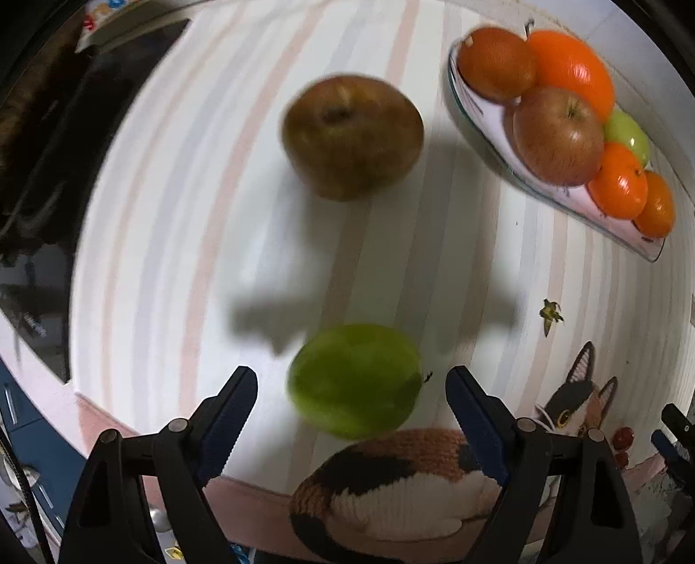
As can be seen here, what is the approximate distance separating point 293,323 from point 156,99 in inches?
8.83

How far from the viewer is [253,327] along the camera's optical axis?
14.1 centimetres

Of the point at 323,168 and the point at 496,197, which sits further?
the point at 496,197

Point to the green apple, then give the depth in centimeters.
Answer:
(355, 380), 10.0 centimeters

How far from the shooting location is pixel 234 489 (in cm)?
13.6

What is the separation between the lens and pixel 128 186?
0.476 ft

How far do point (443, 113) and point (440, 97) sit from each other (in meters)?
0.02

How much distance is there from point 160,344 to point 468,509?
24.8cm

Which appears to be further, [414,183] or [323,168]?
[414,183]

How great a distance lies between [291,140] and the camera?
0.10 metres

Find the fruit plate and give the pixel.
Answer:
(482, 125)

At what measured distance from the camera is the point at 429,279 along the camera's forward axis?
0.471ft

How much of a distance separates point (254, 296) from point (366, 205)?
0.08 metres

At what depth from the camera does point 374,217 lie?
145 mm

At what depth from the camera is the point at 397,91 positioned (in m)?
0.10

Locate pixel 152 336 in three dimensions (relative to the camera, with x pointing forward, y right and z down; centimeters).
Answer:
(14.0, -12.6, 3.3)

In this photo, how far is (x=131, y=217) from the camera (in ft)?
0.47

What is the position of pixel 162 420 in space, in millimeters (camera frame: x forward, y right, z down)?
(137, -128, 94)
